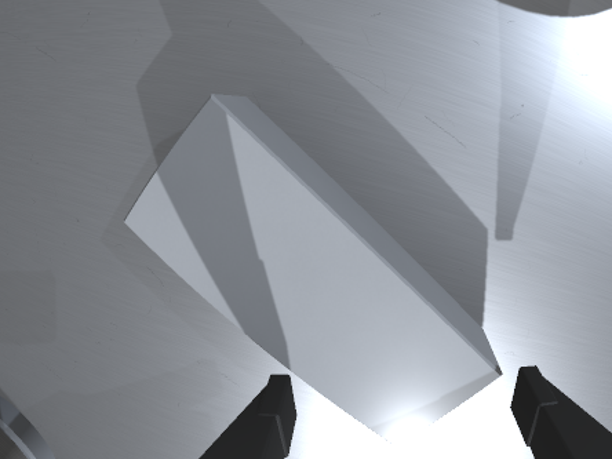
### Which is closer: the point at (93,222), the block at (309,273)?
The block at (309,273).

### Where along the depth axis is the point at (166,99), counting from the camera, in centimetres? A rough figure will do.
14 cm.

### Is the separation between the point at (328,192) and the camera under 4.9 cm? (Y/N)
N.

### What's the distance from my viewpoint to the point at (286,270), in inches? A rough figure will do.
5 in.

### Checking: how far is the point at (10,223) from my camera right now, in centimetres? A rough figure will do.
17 cm.

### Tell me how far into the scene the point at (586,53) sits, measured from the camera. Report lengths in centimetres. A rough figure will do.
11 cm.

